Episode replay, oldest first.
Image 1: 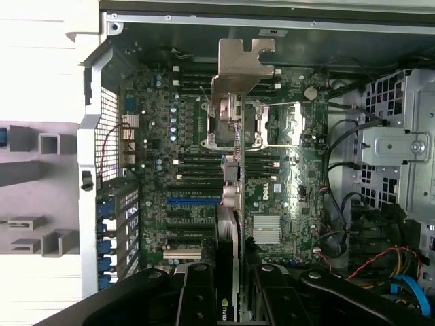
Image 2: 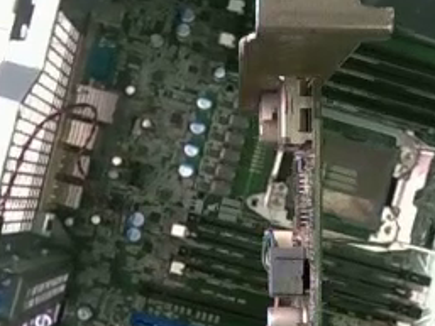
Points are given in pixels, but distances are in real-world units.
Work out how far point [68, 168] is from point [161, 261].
7.7cm

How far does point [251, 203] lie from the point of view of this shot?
40.5cm

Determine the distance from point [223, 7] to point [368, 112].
10.6cm

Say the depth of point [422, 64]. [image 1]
33.5cm

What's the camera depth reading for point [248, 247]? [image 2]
40.2cm

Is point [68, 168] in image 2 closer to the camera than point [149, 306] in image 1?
no

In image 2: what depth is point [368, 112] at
40.7cm

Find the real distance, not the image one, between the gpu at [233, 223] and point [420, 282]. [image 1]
33.3cm

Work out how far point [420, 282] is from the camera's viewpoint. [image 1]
33.0cm

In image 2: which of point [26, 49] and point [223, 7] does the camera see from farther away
point [223, 7]

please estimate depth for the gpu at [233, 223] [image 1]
13.7cm

